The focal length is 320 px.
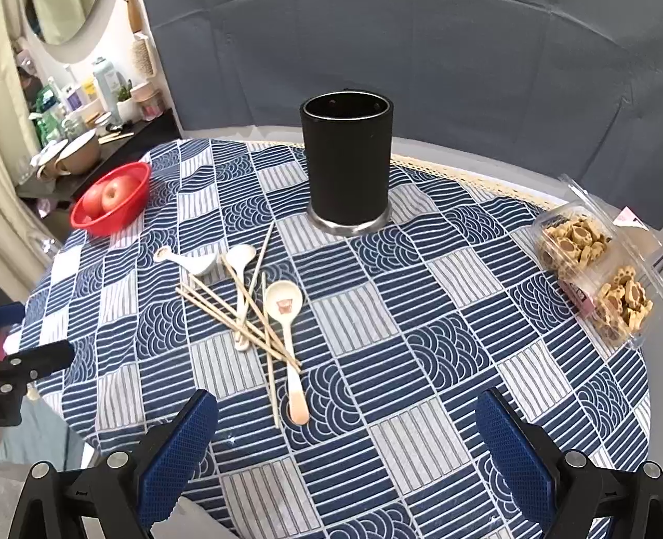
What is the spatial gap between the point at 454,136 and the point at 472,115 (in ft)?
0.188

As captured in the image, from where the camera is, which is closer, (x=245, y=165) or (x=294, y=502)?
(x=294, y=502)

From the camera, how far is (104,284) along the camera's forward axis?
40.2 centimetres

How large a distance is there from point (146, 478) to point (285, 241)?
37.3 cm

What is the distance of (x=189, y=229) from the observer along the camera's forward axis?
0.457 meters

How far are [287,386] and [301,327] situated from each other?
6.7 cm

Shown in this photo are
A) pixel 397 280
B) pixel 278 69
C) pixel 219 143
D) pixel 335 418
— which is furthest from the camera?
pixel 219 143

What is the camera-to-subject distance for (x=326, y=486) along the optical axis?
23.1 cm

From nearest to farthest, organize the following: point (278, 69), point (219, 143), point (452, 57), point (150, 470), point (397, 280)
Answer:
point (150, 470) < point (397, 280) < point (452, 57) < point (278, 69) < point (219, 143)

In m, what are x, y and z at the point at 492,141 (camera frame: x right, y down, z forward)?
(0.286, -0.239, 0.495)

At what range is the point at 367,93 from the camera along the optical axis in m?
0.357

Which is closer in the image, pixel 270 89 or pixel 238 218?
pixel 238 218

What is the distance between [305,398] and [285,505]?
0.104 meters

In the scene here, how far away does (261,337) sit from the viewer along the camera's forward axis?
326mm

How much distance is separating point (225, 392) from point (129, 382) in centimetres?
13.0

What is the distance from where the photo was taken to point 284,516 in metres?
0.213

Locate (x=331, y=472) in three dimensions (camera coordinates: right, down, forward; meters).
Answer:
(-0.001, 0.176, 0.239)

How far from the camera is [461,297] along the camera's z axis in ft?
1.139

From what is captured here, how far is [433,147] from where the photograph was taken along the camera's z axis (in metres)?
0.555

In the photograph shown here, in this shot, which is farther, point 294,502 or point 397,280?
point 397,280

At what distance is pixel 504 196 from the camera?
1.514ft

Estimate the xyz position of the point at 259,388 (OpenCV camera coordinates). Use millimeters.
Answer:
(-73, 116, 295)

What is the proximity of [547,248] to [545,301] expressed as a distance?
7.2 cm
